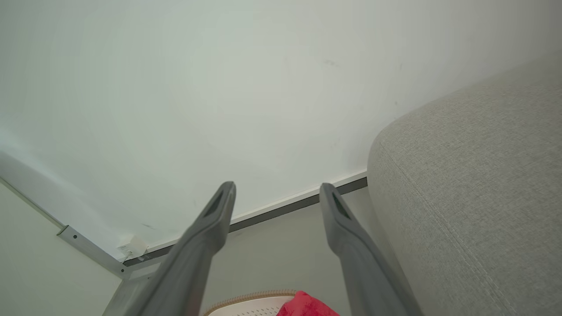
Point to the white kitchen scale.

I can't see the white kitchen scale here.

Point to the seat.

x=474, y=184

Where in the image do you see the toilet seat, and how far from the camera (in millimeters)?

This photo doesn't show any toilet seat.

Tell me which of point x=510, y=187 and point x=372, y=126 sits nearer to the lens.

The closer one is point x=510, y=187.

